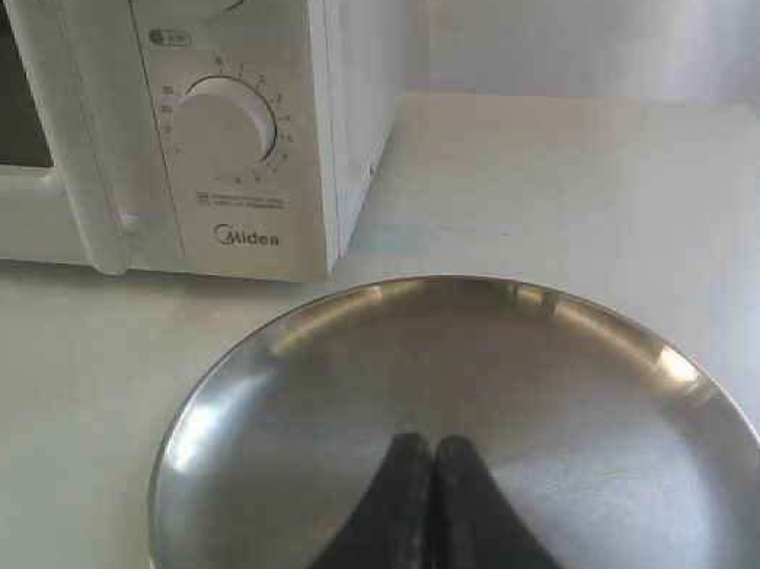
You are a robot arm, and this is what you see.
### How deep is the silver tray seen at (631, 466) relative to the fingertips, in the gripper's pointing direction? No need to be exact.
7 inches

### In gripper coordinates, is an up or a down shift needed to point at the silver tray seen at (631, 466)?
down

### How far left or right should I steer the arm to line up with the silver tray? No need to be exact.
3 inches to the right

